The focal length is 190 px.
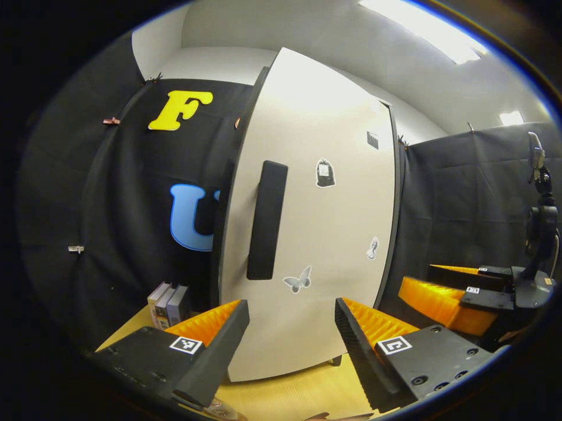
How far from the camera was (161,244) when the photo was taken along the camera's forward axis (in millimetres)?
683

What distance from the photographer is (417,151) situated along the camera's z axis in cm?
120.4

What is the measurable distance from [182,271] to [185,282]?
6.3 centimetres

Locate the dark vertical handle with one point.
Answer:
[267,220]

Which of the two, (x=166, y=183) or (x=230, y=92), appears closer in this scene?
(x=166, y=183)

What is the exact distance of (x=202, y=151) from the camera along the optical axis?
2.513 feet

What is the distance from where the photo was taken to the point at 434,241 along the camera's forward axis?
984 millimetres

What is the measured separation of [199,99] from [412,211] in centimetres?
162.7

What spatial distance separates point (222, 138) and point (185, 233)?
515 millimetres

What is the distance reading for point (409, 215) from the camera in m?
1.17

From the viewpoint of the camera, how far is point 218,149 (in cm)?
78.9

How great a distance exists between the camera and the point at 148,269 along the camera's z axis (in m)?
0.65

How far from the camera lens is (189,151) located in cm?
74.7

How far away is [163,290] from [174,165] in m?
0.59

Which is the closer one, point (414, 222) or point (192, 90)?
point (192, 90)

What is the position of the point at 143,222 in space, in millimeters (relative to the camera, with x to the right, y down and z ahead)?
(-607, 56, 664)

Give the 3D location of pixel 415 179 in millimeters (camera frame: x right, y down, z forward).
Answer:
(1073, -287, 1199)

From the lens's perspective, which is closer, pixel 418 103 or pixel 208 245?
pixel 208 245
